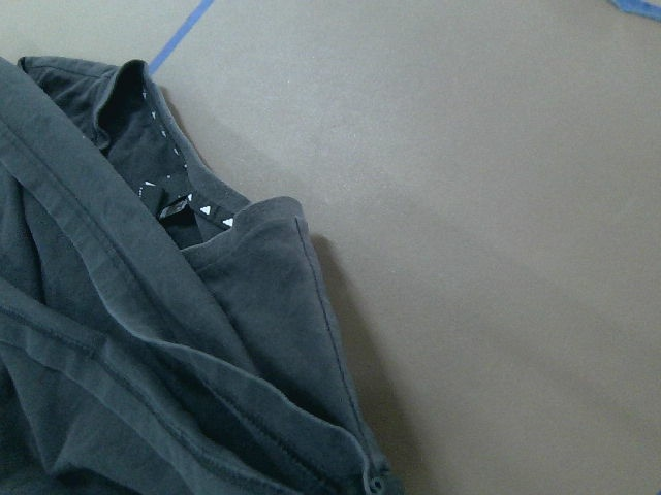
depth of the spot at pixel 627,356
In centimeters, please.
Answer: Depth: 20.1 cm.
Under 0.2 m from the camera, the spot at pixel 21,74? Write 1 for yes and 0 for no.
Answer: 0
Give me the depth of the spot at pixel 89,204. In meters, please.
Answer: 0.292 m from the camera.
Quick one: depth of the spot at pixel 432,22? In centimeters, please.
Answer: That's 28.6 cm.
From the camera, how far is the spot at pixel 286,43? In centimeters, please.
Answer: That's 32.3 cm.
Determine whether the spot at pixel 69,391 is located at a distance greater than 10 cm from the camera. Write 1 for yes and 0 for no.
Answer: 1
